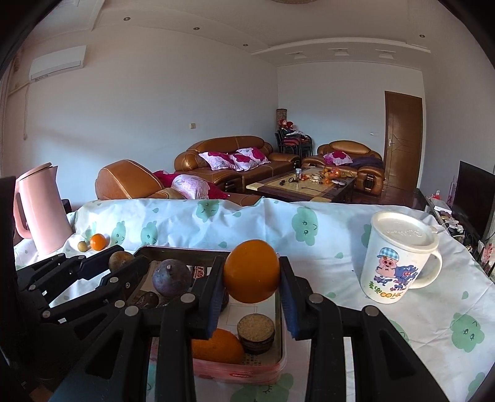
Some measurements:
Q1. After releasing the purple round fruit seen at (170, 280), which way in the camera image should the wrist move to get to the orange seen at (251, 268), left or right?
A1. right

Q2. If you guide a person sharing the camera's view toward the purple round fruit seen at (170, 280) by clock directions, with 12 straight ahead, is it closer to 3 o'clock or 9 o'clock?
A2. 9 o'clock

